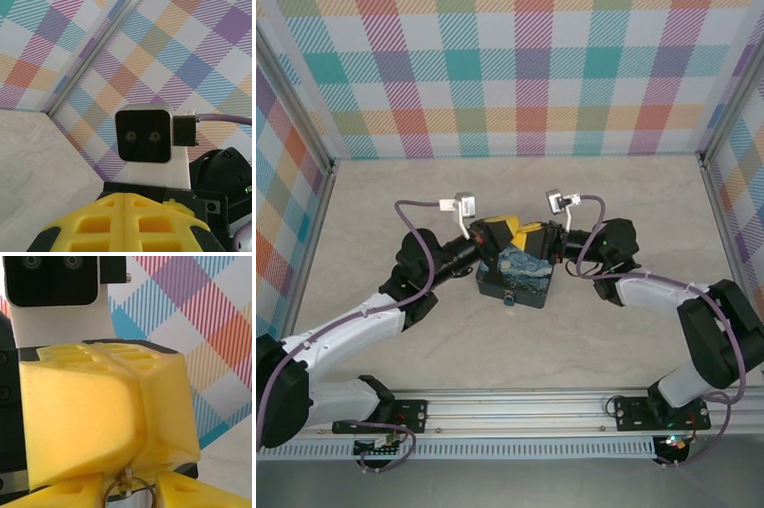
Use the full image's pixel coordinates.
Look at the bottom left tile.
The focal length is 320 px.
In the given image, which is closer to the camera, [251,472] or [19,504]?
[19,504]

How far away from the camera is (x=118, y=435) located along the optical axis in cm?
7.1

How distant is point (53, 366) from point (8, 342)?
0.477ft

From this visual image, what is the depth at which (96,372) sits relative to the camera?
0.249 feet

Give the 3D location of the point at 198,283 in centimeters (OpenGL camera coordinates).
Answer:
(14.7, 20.3, -64.5)

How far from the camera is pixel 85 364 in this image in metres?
0.087

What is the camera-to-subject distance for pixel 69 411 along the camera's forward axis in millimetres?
78

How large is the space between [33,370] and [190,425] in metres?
0.045

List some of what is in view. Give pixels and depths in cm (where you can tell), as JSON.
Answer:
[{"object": "key", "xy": [126, 480], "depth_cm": 9.0}, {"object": "ring", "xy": [129, 502]}]

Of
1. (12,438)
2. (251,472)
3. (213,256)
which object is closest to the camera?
(12,438)

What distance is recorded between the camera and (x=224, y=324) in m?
0.668

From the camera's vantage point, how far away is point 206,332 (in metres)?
0.675

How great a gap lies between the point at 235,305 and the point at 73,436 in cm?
64.8

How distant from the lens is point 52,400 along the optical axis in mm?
81

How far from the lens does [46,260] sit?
0.139 metres

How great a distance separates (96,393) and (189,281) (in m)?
0.623

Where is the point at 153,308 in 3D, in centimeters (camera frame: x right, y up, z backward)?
(5.7, 15.5, -66.7)

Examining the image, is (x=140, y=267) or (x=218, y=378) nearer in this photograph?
(x=140, y=267)
